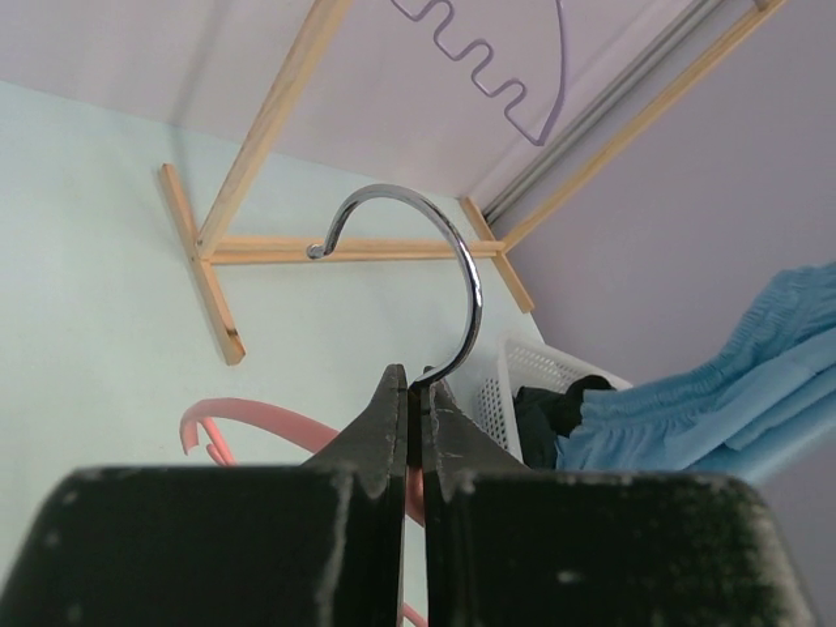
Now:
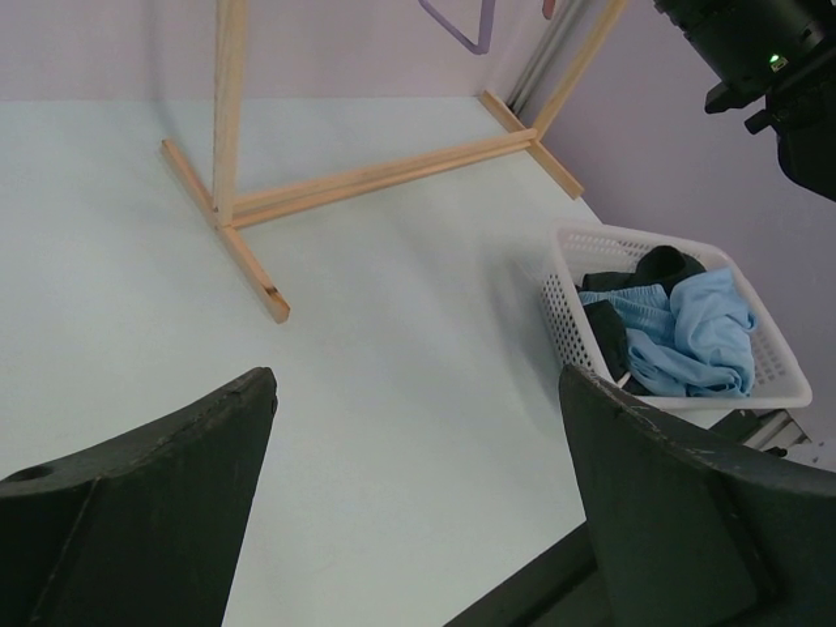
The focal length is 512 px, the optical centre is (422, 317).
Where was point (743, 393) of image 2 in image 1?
hidden
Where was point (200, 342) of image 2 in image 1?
[147, 366]
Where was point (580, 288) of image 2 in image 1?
[515, 398]
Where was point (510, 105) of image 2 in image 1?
[485, 215]
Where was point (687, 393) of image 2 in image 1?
hidden
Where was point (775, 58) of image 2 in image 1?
moved
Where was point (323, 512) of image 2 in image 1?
hidden
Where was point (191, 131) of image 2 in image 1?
[193, 162]
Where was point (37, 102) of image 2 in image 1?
[52, 96]
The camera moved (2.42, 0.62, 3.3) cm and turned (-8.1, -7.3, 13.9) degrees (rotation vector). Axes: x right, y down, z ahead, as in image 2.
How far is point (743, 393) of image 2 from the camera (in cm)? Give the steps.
Match in image 1: hidden, so can't triangulate
Depth ≈ 58.1 cm
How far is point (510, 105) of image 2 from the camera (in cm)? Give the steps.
Match in image 1: (485, 215)
Lens distortion: small
With the camera's turn undone = (485, 215) rotated by (8.1, 7.3, -13.9) degrees = (519, 113)
Parallax in x = 519 - 510 = 9 px, too small to triangulate
Depth ≈ 104.4 cm
